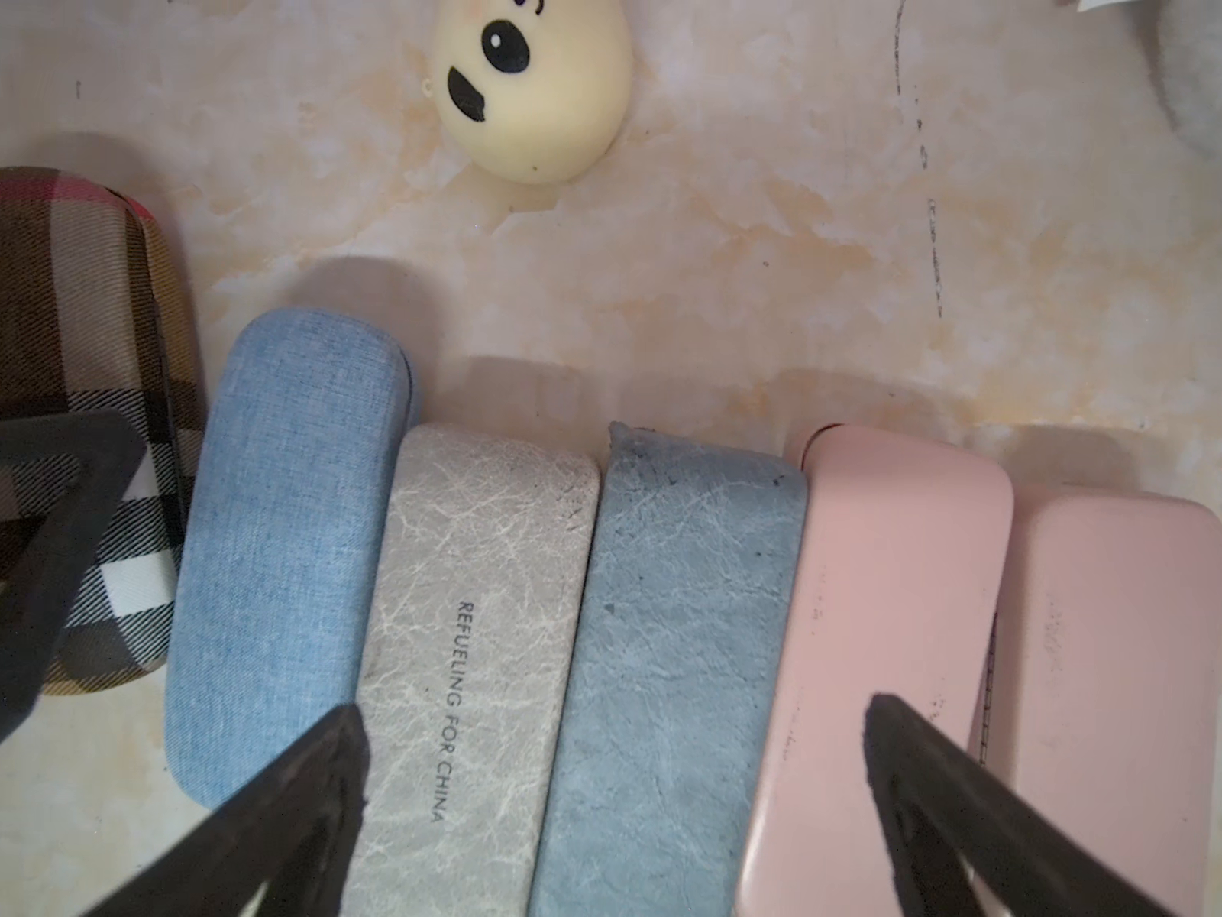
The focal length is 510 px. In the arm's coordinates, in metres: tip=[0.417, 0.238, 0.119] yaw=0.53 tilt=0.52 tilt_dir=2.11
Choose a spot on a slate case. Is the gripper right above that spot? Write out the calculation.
Slate case: pixel (672, 636)
Where the gripper would land: (611, 633)
Gap right in the image ≈ 0.021 m
Gap up in the image ≈ 0.000 m
Image right, in the arm's axes = (cos(yaw), sin(yaw)) = (cos(0.53), sin(0.53)) = (0.863, 0.506)
Image up, in the arm's axes = (-sin(yaw), cos(yaw)) = (-0.506, 0.863)
Move = gap right · image right + gap up · image up = 0.021 · (0.863, 0.506) + 0.000 · (-0.506, 0.863) = (0.018, 0.011) m
Goal = tip + move = (0.417, 0.238) + (0.018, 0.011) = (0.435, 0.249) m
Distance to move = √(0.018² + 0.011²) = 0.021 m
Lined up (within 0.02 m)? 0.021 ≥ 0.02, so no
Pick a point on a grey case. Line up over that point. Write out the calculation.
Grey case: pixel (485, 605)
Where the gripper would land: (611, 633)
Gap right in the image ≈ -0.041 m
Gap up in the image ≈ 0.008 m
Image right, in the arm's axes = (cos(yaw), sin(yaw)) = (cos(0.53), sin(0.53)) = (0.863, 0.506)
Image up, in the arm's axes = (-sin(yaw), cos(yaw)) = (-0.506, 0.863)
Move = gap right · image right + gap up · image up = -0.041 · (0.863, 0.506) + 0.008 · (-0.506, 0.863) = (-0.039, -0.014) m
Goal = tip + move = (0.417, 0.238) + (-0.039, -0.014) = (0.378, 0.224) m
Distance to move = √((-0.039)² + (-0.014)²) = 0.041 m
Already lined up (within 0.02 m)? 0.041 ≥ 0.02, so no
